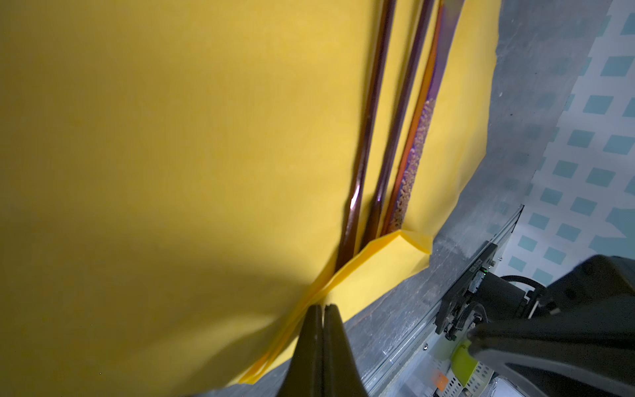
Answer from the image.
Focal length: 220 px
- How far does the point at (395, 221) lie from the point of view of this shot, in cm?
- 11.7 cm
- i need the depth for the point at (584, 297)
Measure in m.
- 0.148 m
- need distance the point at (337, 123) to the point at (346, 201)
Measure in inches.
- 1.2 in
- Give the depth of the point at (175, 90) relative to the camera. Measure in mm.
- 43 mm
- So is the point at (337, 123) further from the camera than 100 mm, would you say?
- no
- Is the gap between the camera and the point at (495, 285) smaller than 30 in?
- yes
